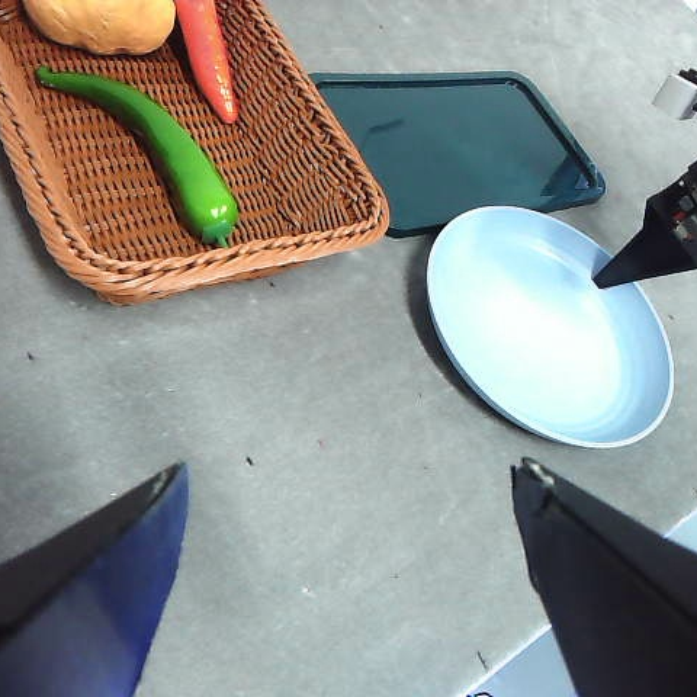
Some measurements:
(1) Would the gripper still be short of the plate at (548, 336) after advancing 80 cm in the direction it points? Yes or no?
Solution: no
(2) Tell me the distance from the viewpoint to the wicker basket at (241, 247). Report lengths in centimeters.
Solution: 33.5 cm
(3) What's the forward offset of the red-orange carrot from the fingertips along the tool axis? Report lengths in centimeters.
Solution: 37.3 cm
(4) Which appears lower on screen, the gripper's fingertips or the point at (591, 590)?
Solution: the point at (591, 590)
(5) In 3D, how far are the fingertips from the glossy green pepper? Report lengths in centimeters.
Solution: 32.3 cm
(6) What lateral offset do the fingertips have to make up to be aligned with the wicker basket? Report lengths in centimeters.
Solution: left 5.7 cm
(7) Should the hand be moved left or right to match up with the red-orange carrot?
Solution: left
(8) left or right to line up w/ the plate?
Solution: right
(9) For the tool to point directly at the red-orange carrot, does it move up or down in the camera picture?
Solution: up
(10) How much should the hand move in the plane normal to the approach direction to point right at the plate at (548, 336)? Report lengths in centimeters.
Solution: right 14.2 cm, down 8.8 cm
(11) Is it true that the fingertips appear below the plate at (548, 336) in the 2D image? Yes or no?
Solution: yes
